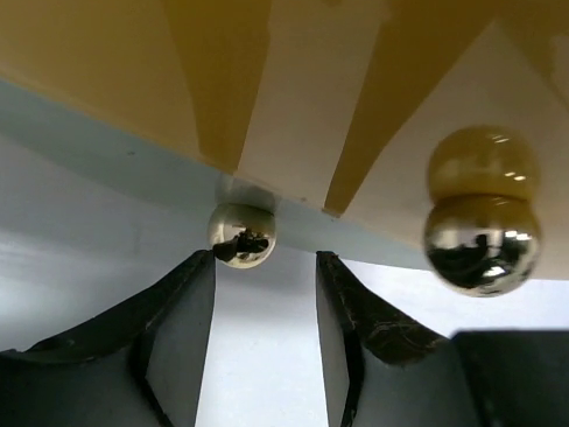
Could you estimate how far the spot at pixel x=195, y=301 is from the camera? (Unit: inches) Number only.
4.7

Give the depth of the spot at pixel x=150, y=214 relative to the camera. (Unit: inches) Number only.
7.7

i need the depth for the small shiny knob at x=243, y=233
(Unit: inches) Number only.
5.9

